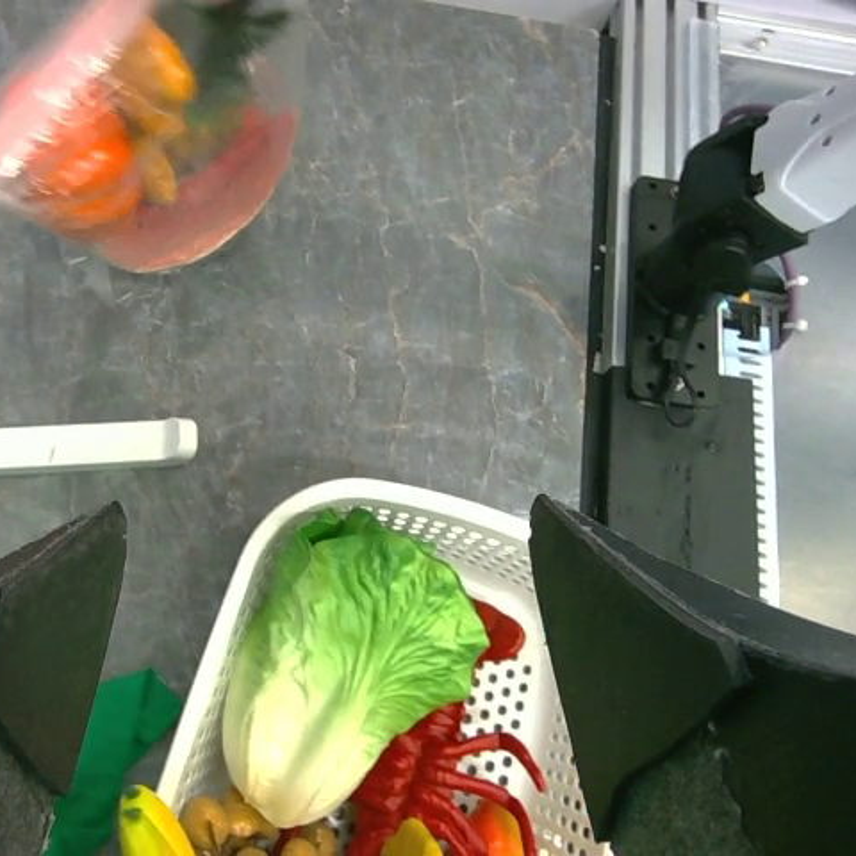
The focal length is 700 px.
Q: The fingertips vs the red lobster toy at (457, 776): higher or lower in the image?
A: higher
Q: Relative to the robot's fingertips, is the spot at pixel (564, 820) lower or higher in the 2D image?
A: lower
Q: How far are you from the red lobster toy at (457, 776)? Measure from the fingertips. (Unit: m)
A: 0.323 m
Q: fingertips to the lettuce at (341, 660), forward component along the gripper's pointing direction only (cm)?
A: 6.3 cm
